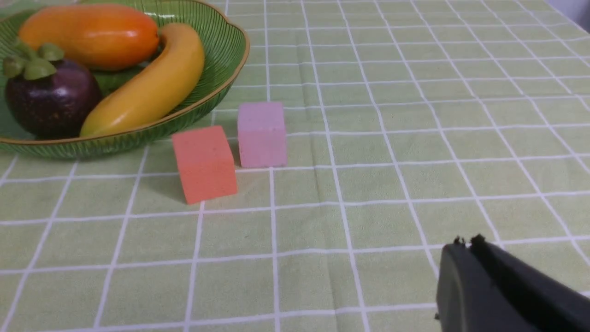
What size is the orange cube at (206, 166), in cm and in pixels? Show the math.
True size: about 4.8 cm
Opposite edges: (198, 129), (213, 198)
Apparent size = sqrt((213 - 198)^2 + (198 - 129)^2) = 71 px
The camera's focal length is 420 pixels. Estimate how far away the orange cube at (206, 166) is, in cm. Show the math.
Depth = focal length * true size / apparent size = 420 * 4.8 / 71 = 28.4 cm
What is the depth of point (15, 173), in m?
0.309
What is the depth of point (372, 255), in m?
0.257
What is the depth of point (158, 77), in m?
0.341
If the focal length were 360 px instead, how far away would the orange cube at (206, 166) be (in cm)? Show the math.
Depth = focal length * true size / apparent size = 360 * 4.8 / 71 = 24.3 cm
